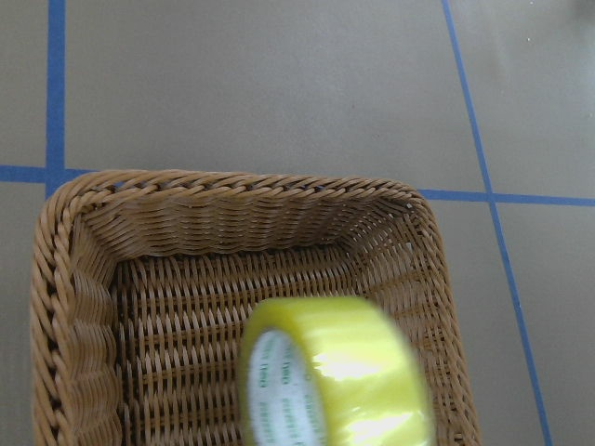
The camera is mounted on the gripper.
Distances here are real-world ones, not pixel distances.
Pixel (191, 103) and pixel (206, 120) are 0.6 in apart.
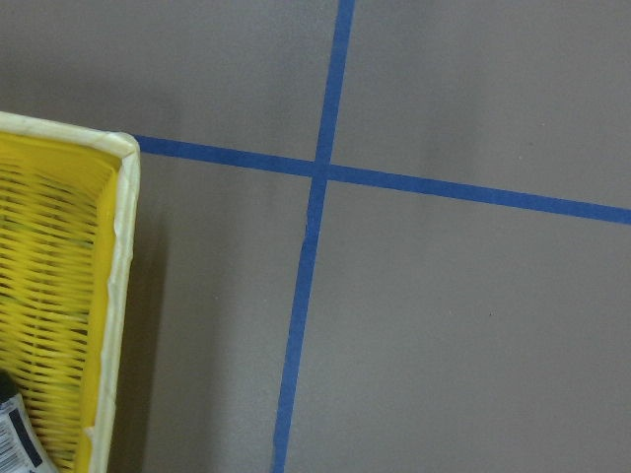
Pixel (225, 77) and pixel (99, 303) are 6.0 in apart.
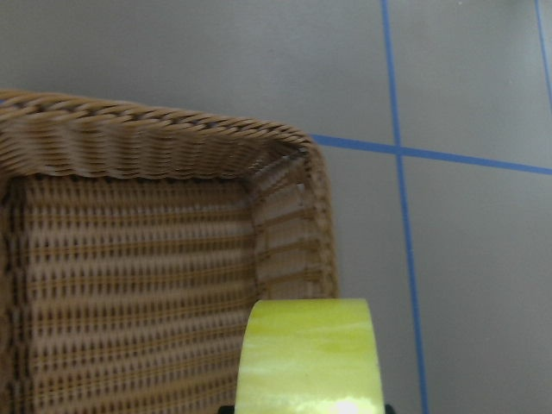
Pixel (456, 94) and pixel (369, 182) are 8.5 in apart.
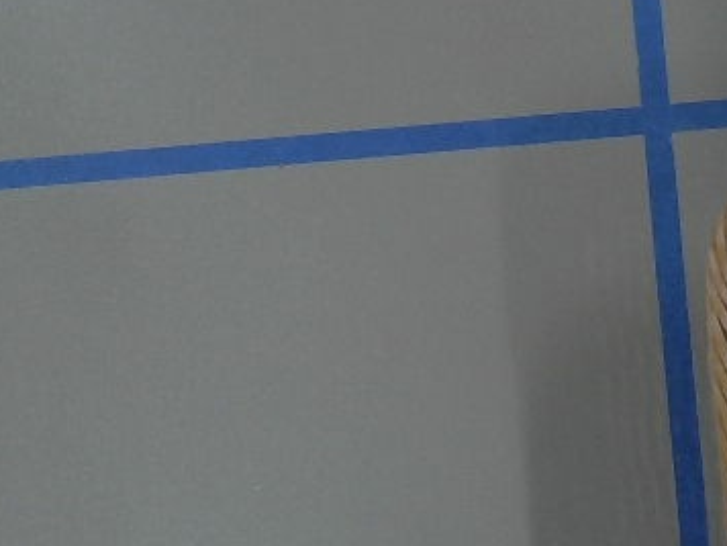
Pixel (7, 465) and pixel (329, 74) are 7.0 in apart.
